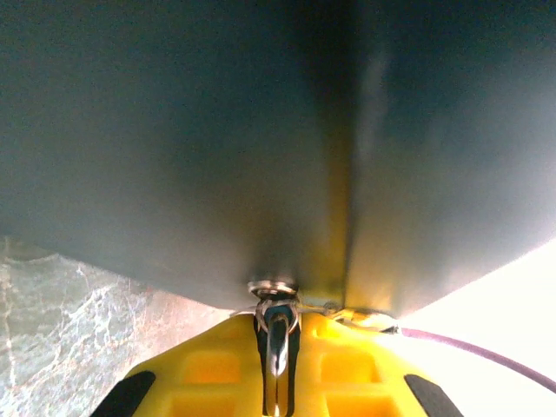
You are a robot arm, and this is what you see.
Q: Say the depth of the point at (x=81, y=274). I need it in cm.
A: Somewhere near 10.5 cm.
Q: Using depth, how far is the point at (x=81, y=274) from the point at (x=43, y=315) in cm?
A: Around 1.5 cm, point to point.
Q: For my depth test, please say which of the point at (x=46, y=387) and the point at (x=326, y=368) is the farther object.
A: The point at (x=46, y=387) sits farther back.
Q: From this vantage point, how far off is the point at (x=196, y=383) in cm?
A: Depth: 6.1 cm.
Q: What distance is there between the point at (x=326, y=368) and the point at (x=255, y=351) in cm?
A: Close to 1.5 cm.
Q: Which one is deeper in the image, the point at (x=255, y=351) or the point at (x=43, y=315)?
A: The point at (x=43, y=315), by depth.
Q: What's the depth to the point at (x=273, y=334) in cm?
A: It's roughly 6.9 cm from the lens.
